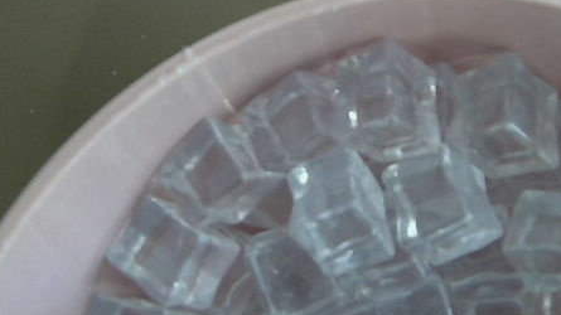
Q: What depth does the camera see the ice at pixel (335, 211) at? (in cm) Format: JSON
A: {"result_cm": 15.1}
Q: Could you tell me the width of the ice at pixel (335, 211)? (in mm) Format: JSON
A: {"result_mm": 25}
